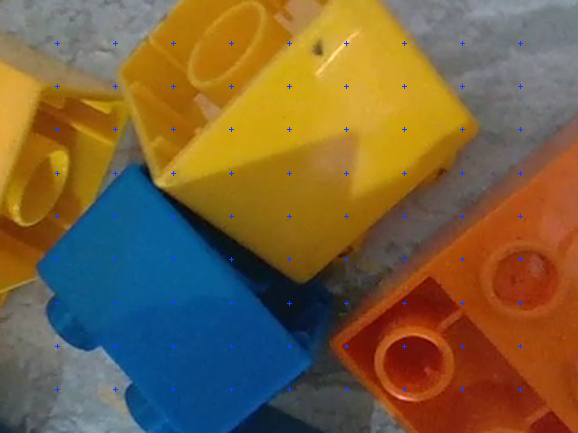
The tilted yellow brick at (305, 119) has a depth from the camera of 8.1 centimetres.
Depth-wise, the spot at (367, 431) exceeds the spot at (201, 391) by 3.0 centimetres.
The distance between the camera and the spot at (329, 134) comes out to 8.3 centimetres.
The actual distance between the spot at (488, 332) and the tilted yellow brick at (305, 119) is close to 3.4 centimetres.
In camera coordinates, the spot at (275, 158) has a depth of 8.3 centimetres.
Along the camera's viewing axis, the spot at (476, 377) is 9.3 centimetres out.
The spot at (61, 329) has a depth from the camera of 8.7 centimetres.
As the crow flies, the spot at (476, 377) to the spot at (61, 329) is 5.5 centimetres.
